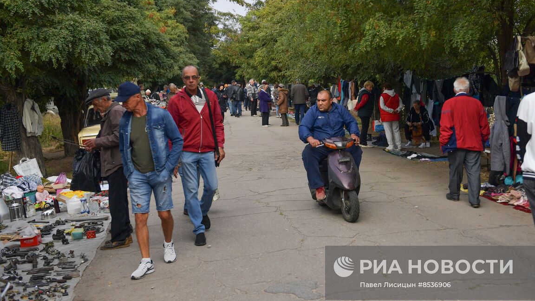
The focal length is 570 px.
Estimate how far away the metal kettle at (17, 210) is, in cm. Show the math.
Endpoints: (15, 199), (18, 220)
Real span ≈ 32.6 cm
Span in pixels = √((18 - 15)² + (220 - 199)²) = 21 px
Distance = focal length · real span / span in pixels = 570 · 32.6 / 21 = 884.9 cm
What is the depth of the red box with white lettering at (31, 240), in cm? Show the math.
Endpoints: (19, 245), (40, 239)
Real span ≈ 26.8 cm
Span in pixels = √((40 - 19)² + (245 - 239)²) = 22 px
Distance = focal length · real span / span in pixels = 570 · 26.8 / 22 = 694.4 cm
